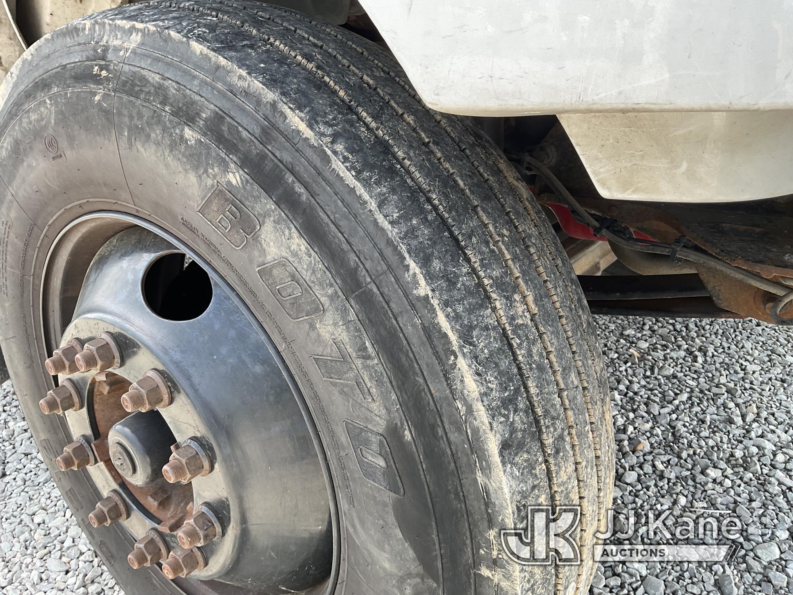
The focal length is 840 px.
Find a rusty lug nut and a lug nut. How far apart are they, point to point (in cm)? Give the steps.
Rusty lug nut: pixel (146, 393), depth ≈ 84.8 cm
Lug nut: pixel (186, 462), depth ≈ 83.4 cm
Offset in the image plane ≈ 8.0 cm
Depth offset = 84.8 − 83.4 = 1.4 cm
Distance = √(offset in the image plane² + depth offset²) = √(8.0² + 1.4²) = 8.1 cm
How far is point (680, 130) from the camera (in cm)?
62.1
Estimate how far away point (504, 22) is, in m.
0.583
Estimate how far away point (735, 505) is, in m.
1.230
